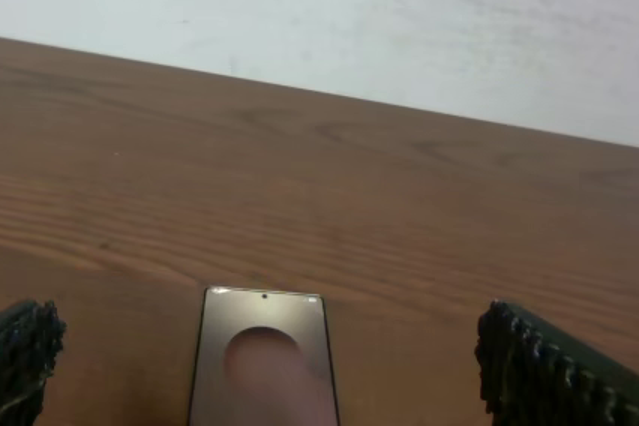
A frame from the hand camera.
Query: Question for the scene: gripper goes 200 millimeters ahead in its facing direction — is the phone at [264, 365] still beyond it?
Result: no
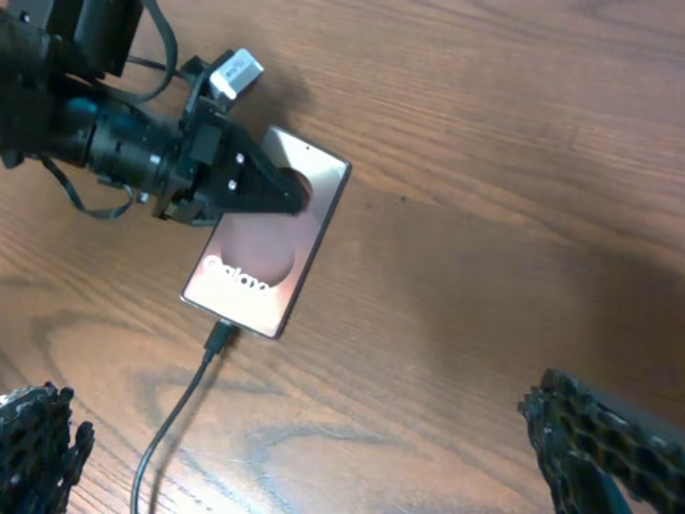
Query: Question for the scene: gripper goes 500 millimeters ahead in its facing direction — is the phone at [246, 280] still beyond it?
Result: no
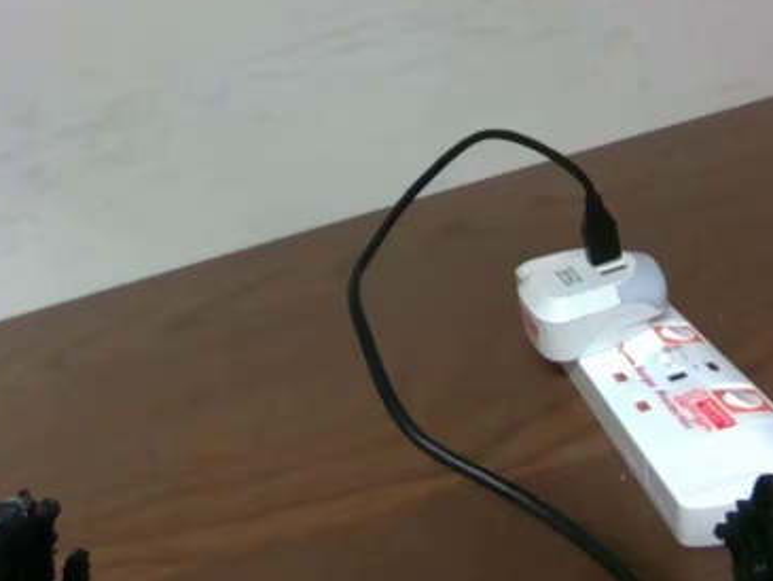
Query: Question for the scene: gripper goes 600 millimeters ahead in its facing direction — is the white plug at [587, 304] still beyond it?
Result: no
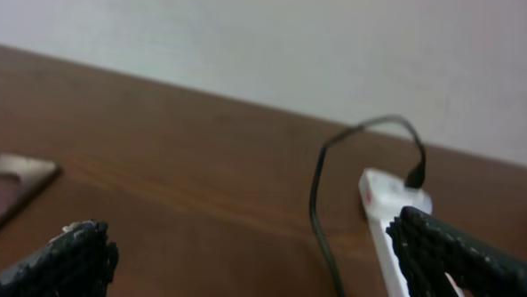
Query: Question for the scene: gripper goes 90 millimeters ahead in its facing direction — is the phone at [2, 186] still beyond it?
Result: yes
